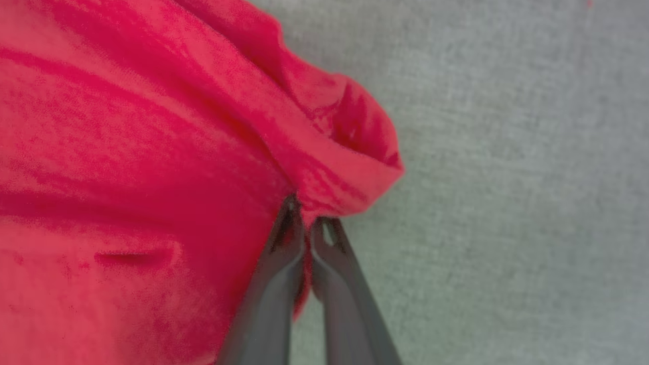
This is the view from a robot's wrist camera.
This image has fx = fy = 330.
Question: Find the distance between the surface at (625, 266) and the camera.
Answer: Its depth is about 12.5 cm.

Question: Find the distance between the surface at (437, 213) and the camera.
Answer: Its depth is about 11.3 cm.

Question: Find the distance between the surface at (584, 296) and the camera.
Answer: Its depth is about 12.5 cm.

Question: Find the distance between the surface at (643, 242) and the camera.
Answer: Its depth is about 12.5 cm.

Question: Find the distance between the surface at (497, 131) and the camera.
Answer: Its depth is about 11.0 cm.

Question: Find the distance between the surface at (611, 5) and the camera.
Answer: Its depth is about 11.2 cm.

